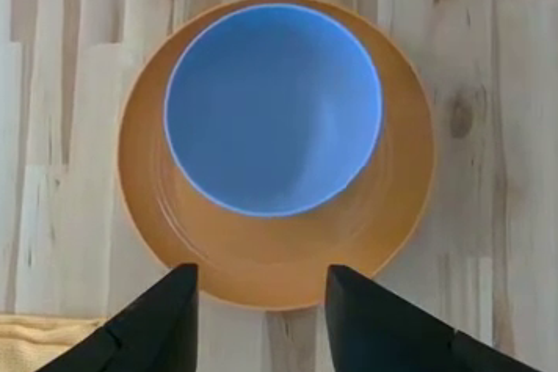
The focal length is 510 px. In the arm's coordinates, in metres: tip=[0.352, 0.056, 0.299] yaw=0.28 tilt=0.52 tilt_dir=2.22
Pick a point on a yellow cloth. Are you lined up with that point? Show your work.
Yellow cloth: pixel (2, 347)
Going straight down, the gripper lands at: (315, 275)
Gap right in the picture ≈ -0.265 m
Gap up in the picture ≈ -0.062 m
Picture right, in the arm's axes = (cos(yaw), sin(yaw)) = (cos(0.28), sin(0.28)) = (0.961, 0.276)
Picture up, in the arm's axes = (-sin(yaw), cos(yaw)) = (-0.276, 0.961)
Move = gap right · picture right + gap up · picture up = -0.265 · (0.961, 0.276) + (-0.062) · (-0.276, 0.961) = (-0.238, -0.133) m
Goal = tip + move = (0.352, 0.056) + (-0.238, -0.133) = (0.114, -0.077) m
Distance to move = √((-0.238)² + (-0.133)²) = 0.273 m
Lined up (within 0.02 m)? 0.273 ≥ 0.02, so no
